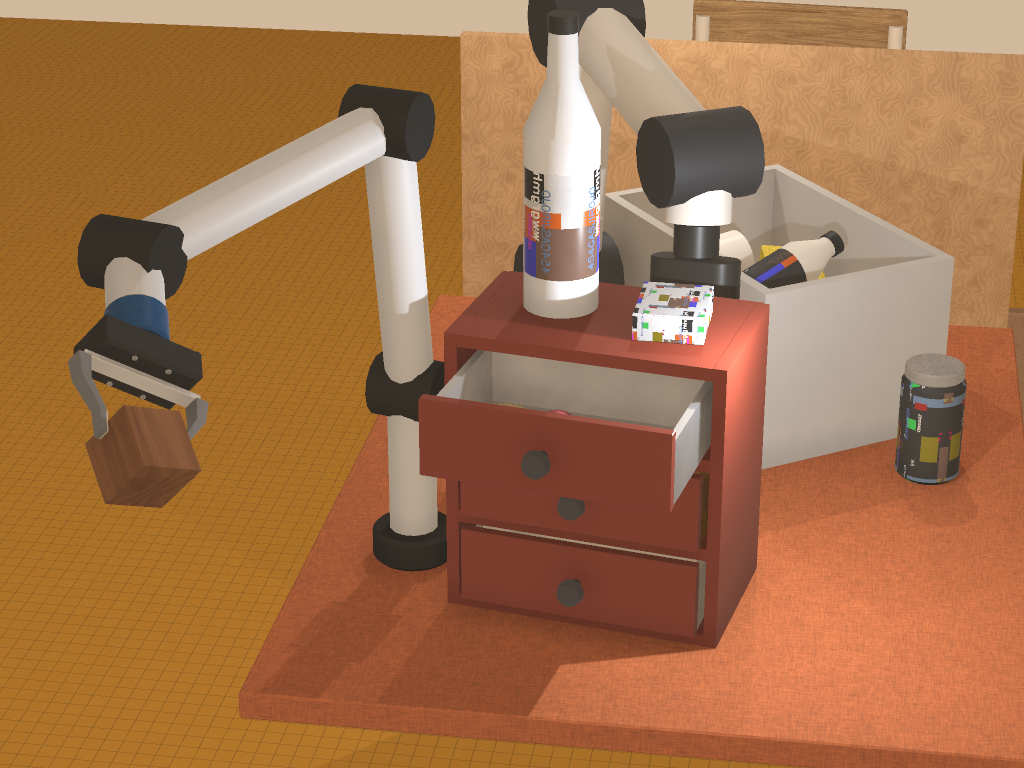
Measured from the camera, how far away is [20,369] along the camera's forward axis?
16.261ft

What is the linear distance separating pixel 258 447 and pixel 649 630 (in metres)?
2.413

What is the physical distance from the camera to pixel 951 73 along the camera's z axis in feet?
10.328

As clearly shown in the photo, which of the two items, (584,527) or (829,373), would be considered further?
(829,373)

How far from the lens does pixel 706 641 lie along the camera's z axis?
2.275 m

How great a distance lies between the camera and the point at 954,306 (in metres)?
3.286

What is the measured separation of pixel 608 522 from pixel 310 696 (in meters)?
0.337

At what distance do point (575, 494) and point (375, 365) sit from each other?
1.118ft

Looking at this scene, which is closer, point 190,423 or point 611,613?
point 190,423

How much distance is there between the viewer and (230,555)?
4.183m

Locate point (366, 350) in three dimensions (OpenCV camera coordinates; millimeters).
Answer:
(-323, -74, 5050)

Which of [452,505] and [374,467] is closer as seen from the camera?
[452,505]

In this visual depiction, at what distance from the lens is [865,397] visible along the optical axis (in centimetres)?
267.4

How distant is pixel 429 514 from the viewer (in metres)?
2.418

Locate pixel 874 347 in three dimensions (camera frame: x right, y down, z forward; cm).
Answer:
(42.3, -4.3, 265.2)

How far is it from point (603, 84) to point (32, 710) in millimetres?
1686

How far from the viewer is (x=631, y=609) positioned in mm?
2275
